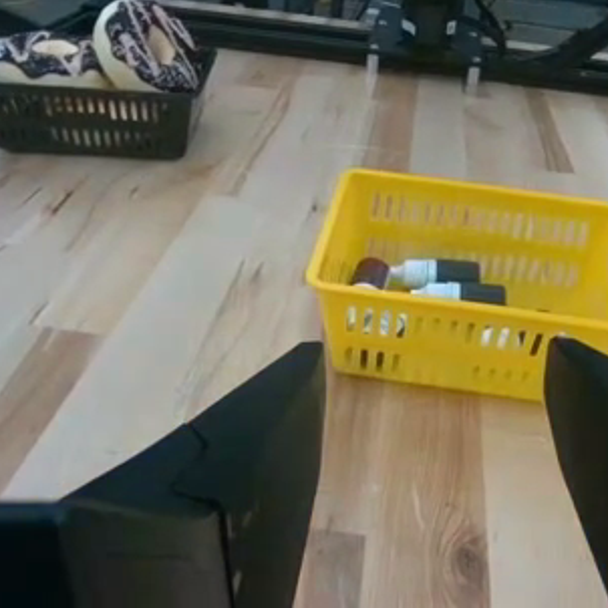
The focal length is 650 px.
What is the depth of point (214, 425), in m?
0.073
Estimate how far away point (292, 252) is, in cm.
38.6
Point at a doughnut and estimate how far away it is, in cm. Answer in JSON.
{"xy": [145, 47], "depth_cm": 45.5}
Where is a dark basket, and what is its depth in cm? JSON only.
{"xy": [55, 121], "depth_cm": 44.6}
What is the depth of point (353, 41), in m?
0.735
